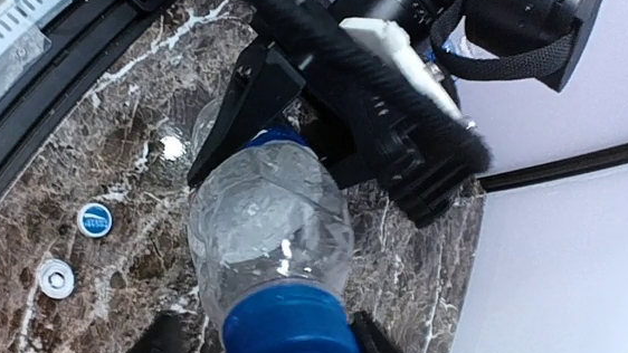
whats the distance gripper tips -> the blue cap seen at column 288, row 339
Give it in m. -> About 0.028 metres straight-line.
